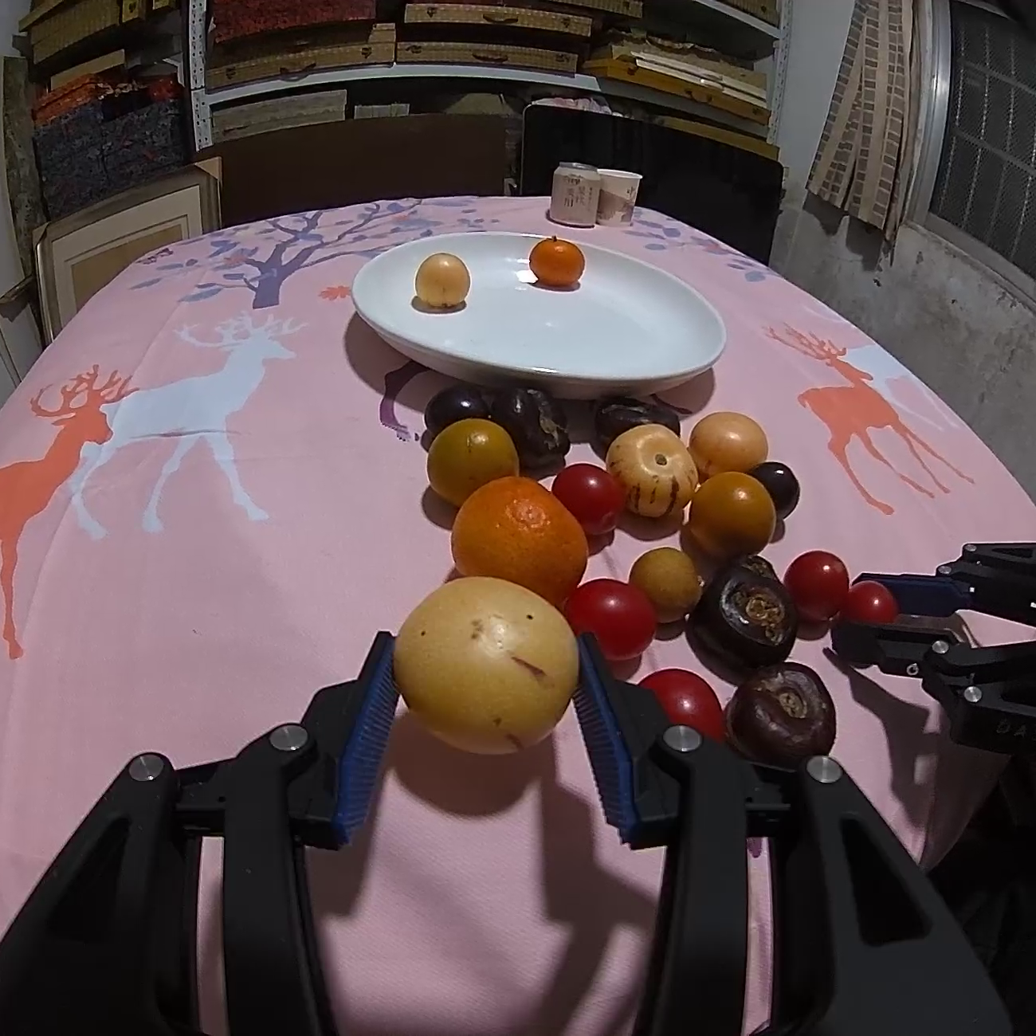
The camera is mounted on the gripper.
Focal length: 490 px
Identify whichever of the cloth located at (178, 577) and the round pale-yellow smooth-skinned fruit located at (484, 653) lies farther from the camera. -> The cloth
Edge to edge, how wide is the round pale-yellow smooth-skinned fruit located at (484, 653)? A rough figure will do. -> ~40 mm
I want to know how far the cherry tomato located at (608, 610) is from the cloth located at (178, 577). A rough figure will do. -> ~162 mm
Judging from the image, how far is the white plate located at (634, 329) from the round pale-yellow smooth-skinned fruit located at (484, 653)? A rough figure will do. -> ~308 mm
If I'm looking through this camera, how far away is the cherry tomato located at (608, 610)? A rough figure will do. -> ~150 mm
